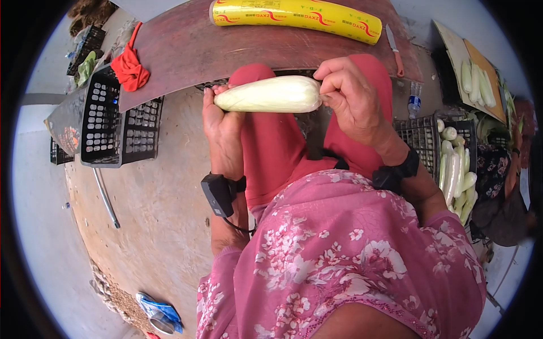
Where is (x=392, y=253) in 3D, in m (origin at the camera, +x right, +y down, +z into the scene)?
(0.113, 0.078, 0.131)

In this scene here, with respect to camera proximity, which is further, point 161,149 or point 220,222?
point 161,149

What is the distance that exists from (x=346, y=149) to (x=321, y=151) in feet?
0.350

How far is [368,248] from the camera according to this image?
0.159m

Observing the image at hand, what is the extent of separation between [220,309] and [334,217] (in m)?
0.191

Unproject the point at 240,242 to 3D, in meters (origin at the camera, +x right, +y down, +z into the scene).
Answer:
(-0.071, 0.129, 0.309)

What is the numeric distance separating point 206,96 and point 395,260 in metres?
0.368

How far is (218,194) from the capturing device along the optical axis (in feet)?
0.810

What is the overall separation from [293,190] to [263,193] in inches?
4.04

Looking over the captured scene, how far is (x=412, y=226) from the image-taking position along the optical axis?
0.554 ft

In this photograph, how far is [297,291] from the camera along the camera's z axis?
0.463 ft

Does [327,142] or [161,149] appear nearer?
[327,142]

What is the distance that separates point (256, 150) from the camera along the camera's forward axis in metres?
0.336

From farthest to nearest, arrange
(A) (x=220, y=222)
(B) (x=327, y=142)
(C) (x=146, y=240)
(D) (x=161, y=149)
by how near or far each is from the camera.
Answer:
1. (C) (x=146, y=240)
2. (D) (x=161, y=149)
3. (B) (x=327, y=142)
4. (A) (x=220, y=222)

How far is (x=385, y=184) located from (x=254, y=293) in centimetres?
23.5

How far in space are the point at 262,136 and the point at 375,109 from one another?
0.700 feet

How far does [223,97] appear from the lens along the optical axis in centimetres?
25.8

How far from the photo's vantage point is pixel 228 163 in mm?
279

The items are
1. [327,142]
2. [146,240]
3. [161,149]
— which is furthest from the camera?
[146,240]

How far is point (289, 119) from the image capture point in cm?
36.7

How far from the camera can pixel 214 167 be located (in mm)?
283

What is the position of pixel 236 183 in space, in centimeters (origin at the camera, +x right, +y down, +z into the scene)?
(-6.8, 1.5, 28.1)
